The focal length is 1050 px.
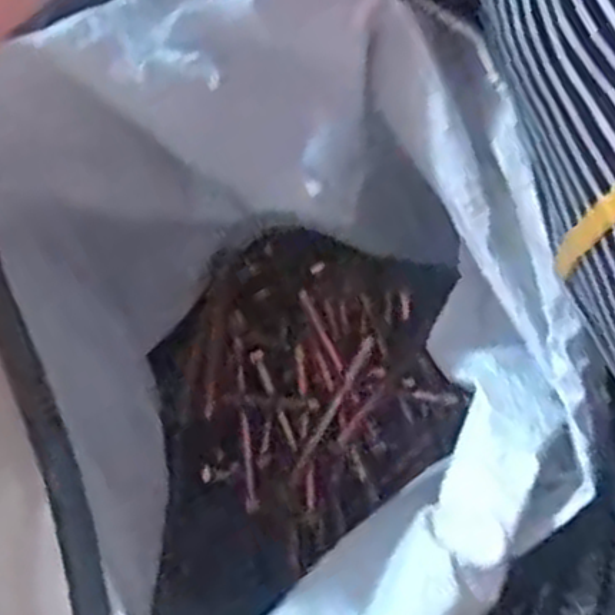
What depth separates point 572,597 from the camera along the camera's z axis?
0.376 meters

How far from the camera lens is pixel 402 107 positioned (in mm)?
451

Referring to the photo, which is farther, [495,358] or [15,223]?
[15,223]

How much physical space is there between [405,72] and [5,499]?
23.2cm

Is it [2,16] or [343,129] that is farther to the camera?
[343,129]

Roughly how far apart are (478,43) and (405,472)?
0.925 ft

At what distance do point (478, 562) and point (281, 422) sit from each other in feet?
0.910

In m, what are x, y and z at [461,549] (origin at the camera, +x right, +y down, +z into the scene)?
(0.053, 0.083, 0.364)

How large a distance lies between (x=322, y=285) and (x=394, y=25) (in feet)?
0.796

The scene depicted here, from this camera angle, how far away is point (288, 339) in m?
0.647

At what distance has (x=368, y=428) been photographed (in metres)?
0.608

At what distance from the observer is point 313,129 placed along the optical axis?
473mm

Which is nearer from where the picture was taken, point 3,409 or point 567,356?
point 3,409

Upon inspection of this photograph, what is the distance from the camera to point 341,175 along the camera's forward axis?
1.596ft

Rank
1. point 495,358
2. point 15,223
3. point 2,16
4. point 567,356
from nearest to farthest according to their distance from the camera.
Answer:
1. point 2,16
2. point 567,356
3. point 495,358
4. point 15,223

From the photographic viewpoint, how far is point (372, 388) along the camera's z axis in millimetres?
625

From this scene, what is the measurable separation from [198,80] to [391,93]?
3.47 inches

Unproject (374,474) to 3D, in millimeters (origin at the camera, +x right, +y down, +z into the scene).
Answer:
(38, 94, 603)

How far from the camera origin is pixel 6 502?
339 millimetres

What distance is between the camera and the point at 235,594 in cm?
59.3

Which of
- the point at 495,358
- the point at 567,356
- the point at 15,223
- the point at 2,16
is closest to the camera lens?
the point at 2,16

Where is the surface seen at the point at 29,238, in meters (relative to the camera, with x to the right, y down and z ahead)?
(-0.127, -0.032, 0.483)

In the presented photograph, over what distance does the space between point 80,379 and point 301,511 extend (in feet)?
0.544
